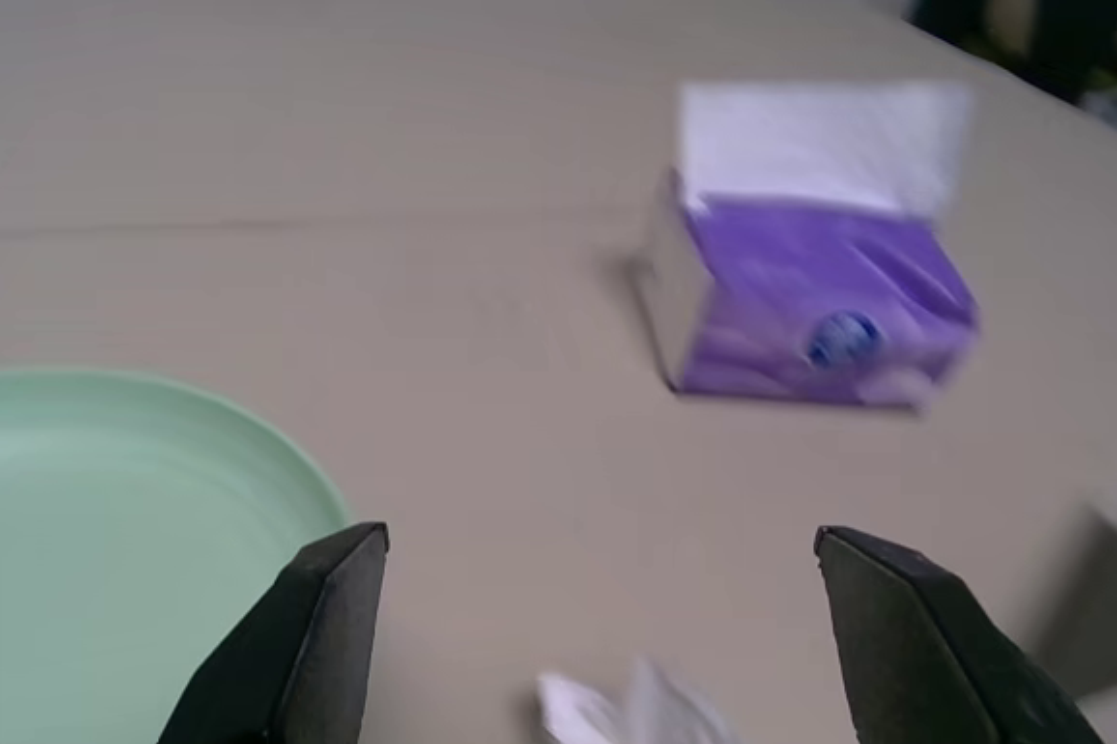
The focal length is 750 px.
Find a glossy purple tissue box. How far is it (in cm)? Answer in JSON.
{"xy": [775, 298], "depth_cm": 28.7}
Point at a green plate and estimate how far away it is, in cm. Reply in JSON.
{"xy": [107, 516], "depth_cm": 21.4}
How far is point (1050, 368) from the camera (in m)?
0.385
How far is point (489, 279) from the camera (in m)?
0.364
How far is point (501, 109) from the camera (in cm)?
52.7
